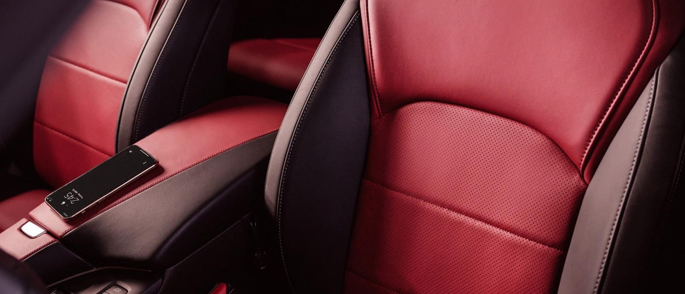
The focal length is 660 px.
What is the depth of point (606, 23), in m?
0.598
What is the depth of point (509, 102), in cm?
65.3
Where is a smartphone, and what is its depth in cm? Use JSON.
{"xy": [100, 182], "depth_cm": 74.3}
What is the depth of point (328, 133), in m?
0.724
